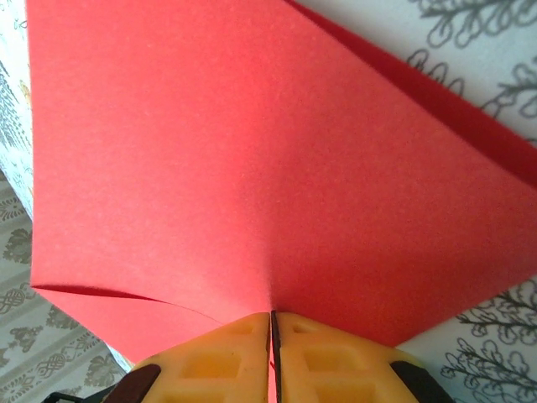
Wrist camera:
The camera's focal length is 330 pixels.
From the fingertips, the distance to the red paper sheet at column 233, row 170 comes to 5 cm.
